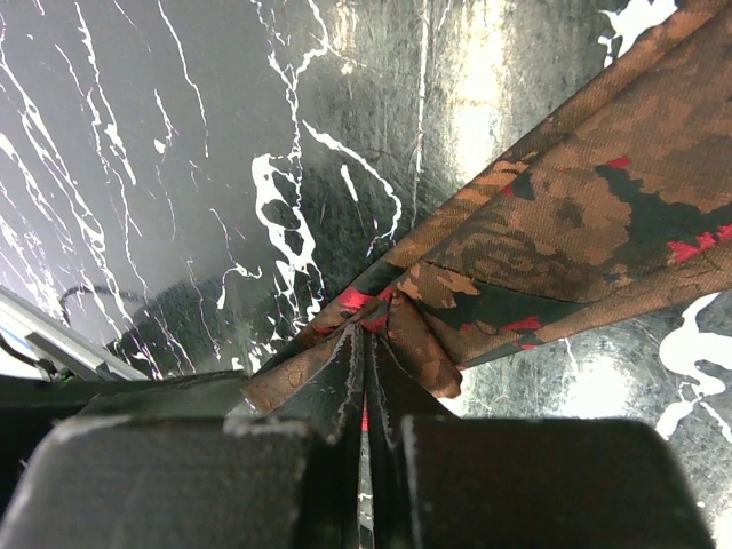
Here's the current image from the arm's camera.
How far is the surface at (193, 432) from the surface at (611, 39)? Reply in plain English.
That's roughly 0.093 m.
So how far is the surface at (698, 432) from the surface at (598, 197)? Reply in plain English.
Around 0.074 m, point to point.
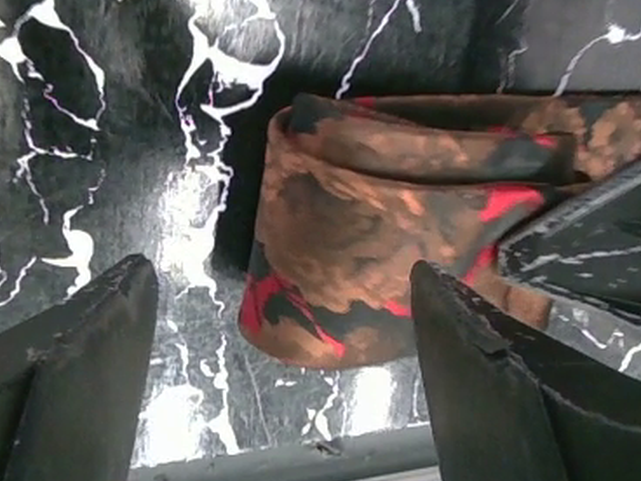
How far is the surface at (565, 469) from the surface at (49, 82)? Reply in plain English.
That's roughly 0.142 m.
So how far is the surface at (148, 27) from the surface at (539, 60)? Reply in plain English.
Around 0.120 m, point to point.
